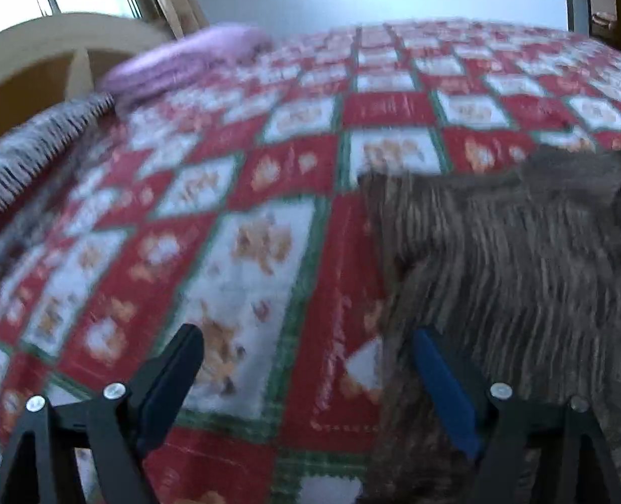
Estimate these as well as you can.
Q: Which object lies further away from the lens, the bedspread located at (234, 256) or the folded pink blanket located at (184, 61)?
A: the folded pink blanket
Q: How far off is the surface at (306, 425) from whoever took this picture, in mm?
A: 119 mm
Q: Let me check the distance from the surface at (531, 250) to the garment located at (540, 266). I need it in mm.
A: 12 mm
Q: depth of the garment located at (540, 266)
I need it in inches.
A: 5.2 in
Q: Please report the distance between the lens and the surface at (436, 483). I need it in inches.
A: 3.3 in
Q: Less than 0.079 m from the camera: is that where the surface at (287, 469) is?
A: no
